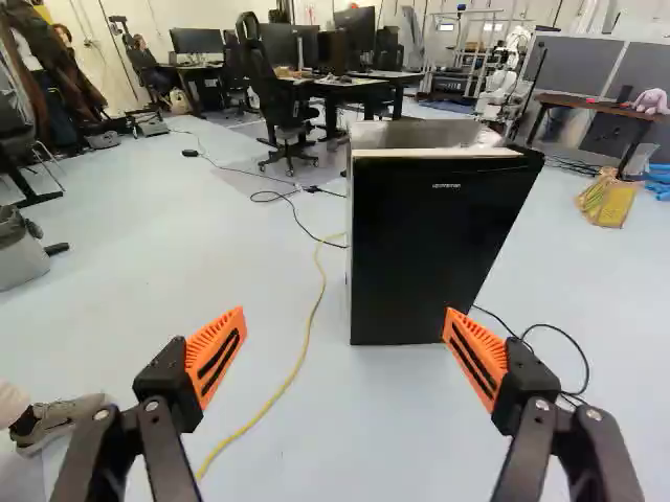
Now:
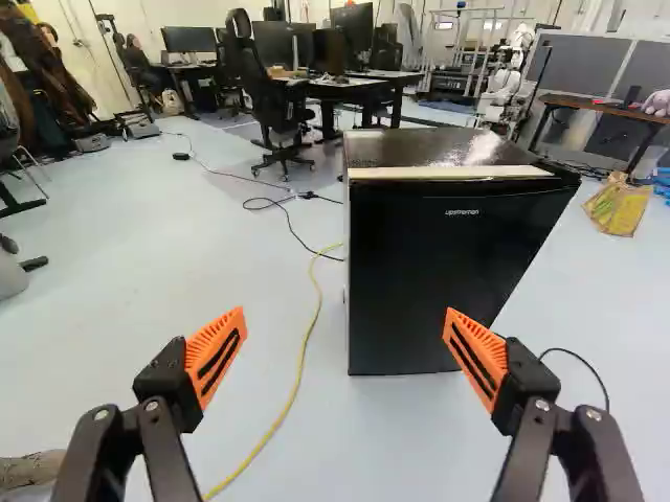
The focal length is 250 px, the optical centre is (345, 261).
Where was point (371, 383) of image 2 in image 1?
[371, 352]
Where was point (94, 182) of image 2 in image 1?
[108, 177]
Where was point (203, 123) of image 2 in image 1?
[210, 122]
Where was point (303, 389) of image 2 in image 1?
[309, 356]
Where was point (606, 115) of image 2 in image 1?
[599, 114]
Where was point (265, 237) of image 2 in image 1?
[272, 227]
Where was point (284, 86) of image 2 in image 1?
[290, 85]
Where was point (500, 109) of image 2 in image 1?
[498, 108]
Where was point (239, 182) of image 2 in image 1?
[246, 177]
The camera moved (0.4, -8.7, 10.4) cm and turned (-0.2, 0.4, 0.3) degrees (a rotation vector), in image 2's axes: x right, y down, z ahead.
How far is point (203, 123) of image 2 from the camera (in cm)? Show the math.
In image 1: (210, 122)
Lens distortion: small
Without the rotation = (210, 122) rotated by (0.2, -0.4, -0.3) degrees = (207, 121)
Disparity in x = 207 - 203 = 4 px, too small to triangulate
Depth ≈ 424.9 cm
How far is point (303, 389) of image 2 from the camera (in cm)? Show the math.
In image 1: (309, 356)
Lens distortion: small
Without the rotation = (309, 356) rotated by (0.2, -0.4, -0.3) degrees = (308, 355)
Disparity in y = 355 - 389 = -34 px
Pixels from centre = 355 - 261 = 94 px
Depth = (focal length · move down - pixels from centre · move ahead) / disparity = (250 · (-8.7) - 94 · 10.4) / (-34) = (-2175 - 977.6) / (-34) = -3152.6 / (-34) = 92.7 cm
